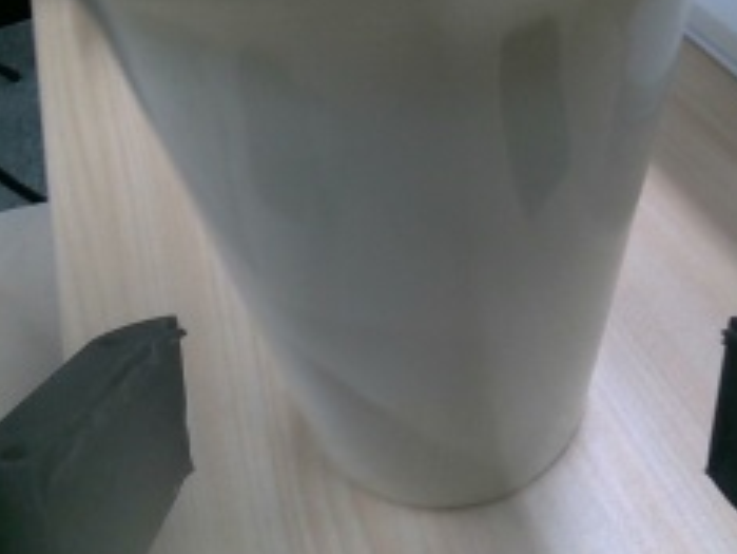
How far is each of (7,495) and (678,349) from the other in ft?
0.571

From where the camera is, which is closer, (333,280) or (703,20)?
(333,280)

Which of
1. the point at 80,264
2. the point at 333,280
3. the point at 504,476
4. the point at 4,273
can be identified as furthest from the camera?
the point at 4,273

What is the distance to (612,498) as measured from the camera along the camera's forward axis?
16.7 centimetres

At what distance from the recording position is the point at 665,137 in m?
0.241

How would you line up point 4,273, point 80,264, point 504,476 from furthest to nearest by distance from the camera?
point 4,273, point 80,264, point 504,476

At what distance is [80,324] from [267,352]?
0.220 ft

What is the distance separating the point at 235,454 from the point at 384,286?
10.5 centimetres

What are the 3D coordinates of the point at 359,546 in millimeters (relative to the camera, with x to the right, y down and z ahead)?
(-2, 67, 169)

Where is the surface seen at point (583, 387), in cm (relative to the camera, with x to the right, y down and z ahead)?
(5.1, 2.6, 16.0)

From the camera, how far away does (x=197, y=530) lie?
17.9 centimetres

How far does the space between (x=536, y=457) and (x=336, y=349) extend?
68mm

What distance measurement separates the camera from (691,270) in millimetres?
205

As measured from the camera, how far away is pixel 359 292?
0.107 meters

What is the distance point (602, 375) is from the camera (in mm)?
188

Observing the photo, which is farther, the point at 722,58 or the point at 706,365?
the point at 722,58

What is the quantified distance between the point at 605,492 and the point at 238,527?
3.71 inches

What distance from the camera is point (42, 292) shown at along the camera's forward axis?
337 millimetres

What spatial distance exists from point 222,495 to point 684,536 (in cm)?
11.7

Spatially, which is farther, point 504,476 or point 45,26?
point 45,26

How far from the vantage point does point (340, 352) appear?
4.83 inches

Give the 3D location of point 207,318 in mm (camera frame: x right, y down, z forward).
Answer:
(-52, 13, 222)

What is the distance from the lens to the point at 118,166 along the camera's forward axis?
0.276m
